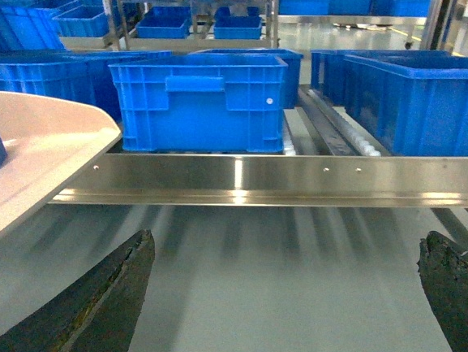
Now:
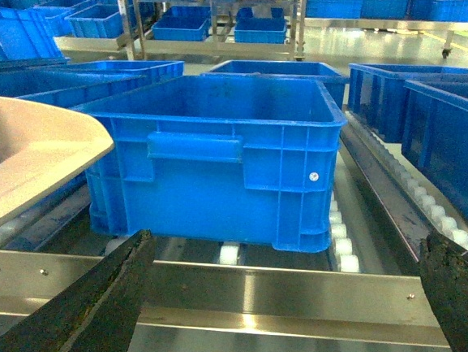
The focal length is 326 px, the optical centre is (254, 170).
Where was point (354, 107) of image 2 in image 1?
[315, 85]
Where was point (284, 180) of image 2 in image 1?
[251, 104]
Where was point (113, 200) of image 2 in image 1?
[140, 125]
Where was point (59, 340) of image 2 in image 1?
on the gripper
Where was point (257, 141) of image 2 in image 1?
[233, 79]
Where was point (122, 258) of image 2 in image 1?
on the gripper
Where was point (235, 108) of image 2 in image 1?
hidden
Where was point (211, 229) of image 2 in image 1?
[206, 143]
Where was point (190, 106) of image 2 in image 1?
hidden
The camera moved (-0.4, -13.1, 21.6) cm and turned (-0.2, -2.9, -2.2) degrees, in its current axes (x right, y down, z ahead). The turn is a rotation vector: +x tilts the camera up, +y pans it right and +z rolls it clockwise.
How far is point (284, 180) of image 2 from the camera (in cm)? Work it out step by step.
Same point in image 1: (251, 104)
Lens distortion: small
Corrected for the turn = (251, 104) rotated by (0.2, 2.9, 2.2) degrees = (270, 103)
Shift in y = 103 − 180 = -77 px
Pixels from centre = 103 − 170 = -67 px
Depth = (focal length × move down − pixels from centre × move ahead) / shift = (326 × (-13.1) − (-67) × 21.6) / (-77) = (-4270.6 − (-1447.2)) / (-77) = -2823.4 / (-77) = 36.7 cm
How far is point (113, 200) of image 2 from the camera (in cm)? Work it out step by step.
Same point in image 1: (140, 125)
Lens distortion: small
Corrected for the turn = (140, 125) rotated by (0.2, 2.9, 2.2) degrees = (160, 121)
Shift in y = 121 − 200 = -79 px
Pixels from centre = 121 − 170 = -49 px
Depth = (focal length × move down − pixels from centre × move ahead) / shift = (326 × (-13.1) − (-49) × 21.6) / (-79) = (-4270.6 − (-1058.4)) / (-79) = -3212.2 / (-79) = 40.7 cm
